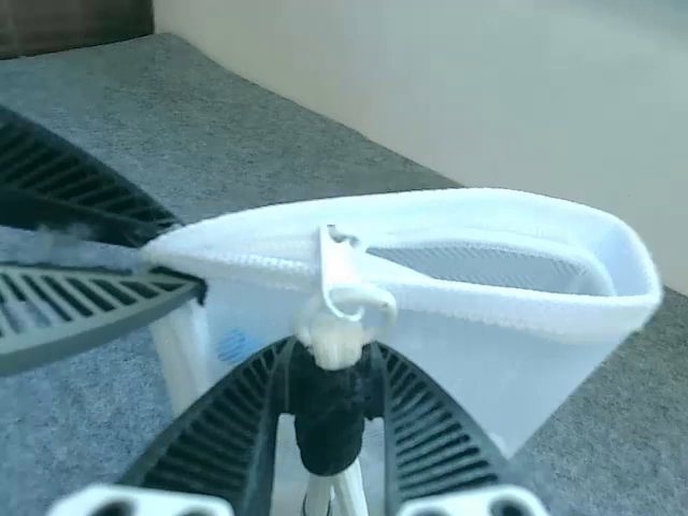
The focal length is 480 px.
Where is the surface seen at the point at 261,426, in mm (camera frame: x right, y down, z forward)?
(-19, 33, 95)

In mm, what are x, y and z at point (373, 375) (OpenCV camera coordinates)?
(4, 28, 116)

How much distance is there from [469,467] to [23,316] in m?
0.09

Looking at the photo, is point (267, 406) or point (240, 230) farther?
point (240, 230)

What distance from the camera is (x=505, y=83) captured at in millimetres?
470

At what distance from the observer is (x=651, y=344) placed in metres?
0.40

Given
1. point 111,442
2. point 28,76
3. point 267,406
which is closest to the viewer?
point 267,406

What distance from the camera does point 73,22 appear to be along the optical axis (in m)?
0.64

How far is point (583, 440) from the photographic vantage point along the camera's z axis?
322 millimetres

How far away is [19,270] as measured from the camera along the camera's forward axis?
0.10 meters

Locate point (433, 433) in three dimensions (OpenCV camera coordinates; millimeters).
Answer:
(15, 34, 95)

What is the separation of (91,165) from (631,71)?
1.434 ft

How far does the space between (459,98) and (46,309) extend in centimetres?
47.1

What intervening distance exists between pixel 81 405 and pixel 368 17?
0.45 m

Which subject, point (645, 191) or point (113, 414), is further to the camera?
point (645, 191)

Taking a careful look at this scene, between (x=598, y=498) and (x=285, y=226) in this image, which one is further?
(x=598, y=498)

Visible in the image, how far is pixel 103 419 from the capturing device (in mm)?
277

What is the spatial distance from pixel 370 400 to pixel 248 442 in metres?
0.03

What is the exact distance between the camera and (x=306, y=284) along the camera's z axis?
0.13 m

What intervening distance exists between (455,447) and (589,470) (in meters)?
0.27

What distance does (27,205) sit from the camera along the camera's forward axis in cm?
11.7

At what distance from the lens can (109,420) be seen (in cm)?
27.7

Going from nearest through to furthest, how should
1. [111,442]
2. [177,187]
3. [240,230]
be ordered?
[240,230]
[111,442]
[177,187]
